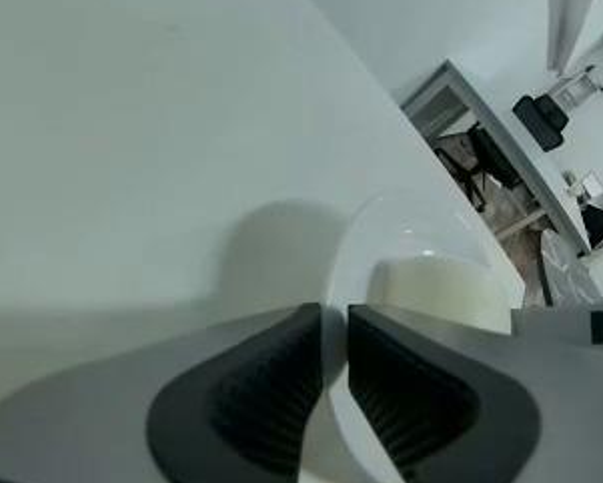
**Which is at a greater distance from the camera, the surface at [535, 79] or the surface at [191, 109]?**
surface at [535, 79]

**How far is the surface at [409, 59] from me, looking through this camera in meters? Roughly is fine. Leave out the unit.**
0.87

**The surface at [571, 7] — depth in meters? Roughly is fine. Leave out the unit.**
0.98

**The surface at [87, 151] nearer to the lens than the surface at [401, 55]? Return a boolean.**
true

**Looking at this photo, what's the depth of the surface at [239, 187] in meters? Roughly is fine. Leave out the unit.**
0.17

**Find the real distance, not the image one, between the surface at [87, 151] and the surface at [239, 187]. I need it in meters. Roughly is fine. Leave out the unit.**
0.08

